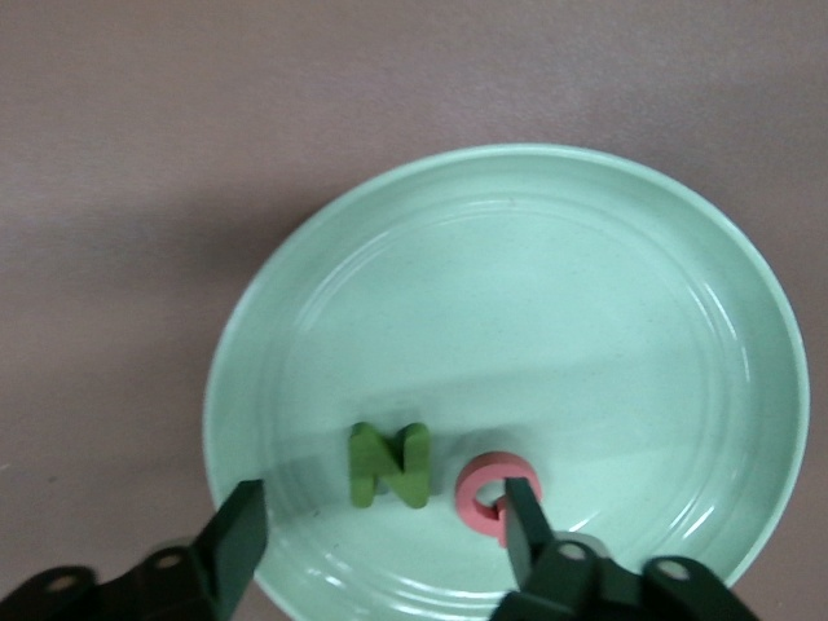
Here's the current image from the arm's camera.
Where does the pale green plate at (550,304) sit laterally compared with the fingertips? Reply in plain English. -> 2.3 inches right to line up with the pale green plate.
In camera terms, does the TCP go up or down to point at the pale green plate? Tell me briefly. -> Direction: up.
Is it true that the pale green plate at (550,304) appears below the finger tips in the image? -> No.
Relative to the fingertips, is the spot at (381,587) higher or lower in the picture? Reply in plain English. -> The spot at (381,587) is lower in the picture.
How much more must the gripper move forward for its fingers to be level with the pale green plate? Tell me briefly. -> Roughly 0.7 inches.
